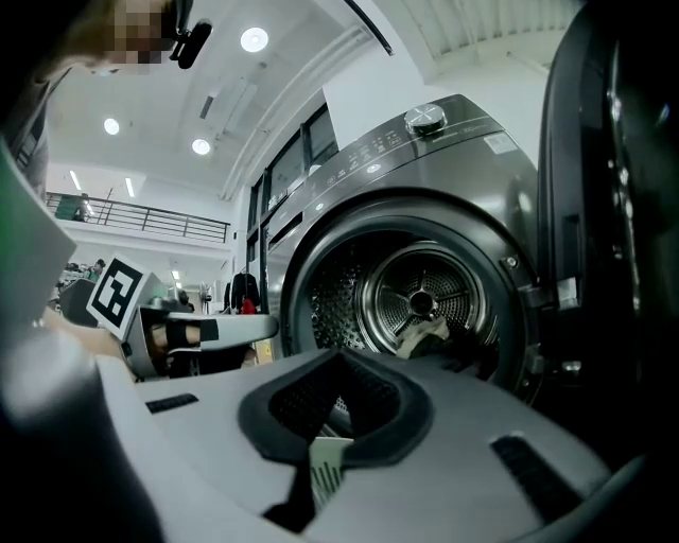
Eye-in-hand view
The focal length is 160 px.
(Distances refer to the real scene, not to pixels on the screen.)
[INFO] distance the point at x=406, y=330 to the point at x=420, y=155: 63.0 centimeters
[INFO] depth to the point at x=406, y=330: 62.1 centimeters
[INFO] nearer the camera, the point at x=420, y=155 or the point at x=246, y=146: The point at x=420, y=155
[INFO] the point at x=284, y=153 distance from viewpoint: 343.8 centimeters
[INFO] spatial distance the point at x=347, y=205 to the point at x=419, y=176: 12.6 centimeters
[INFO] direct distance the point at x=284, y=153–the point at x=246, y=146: 110.1 centimeters
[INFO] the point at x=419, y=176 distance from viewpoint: 18.9 centimeters
